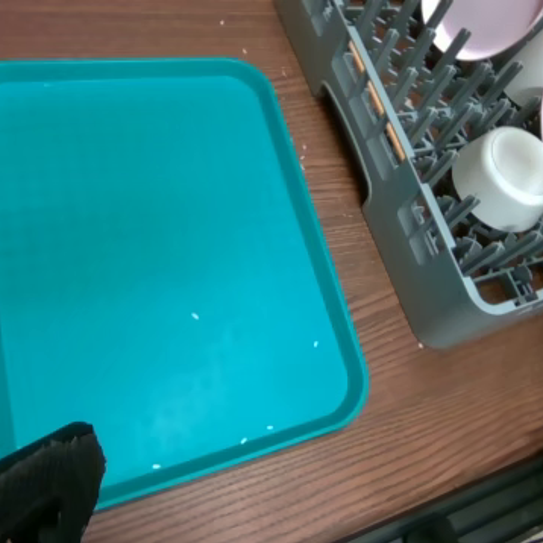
The white cup at (505, 167) has a width of 4.0in.
In camera coordinates, the white cup at (505, 167) has a depth of 19.8in.
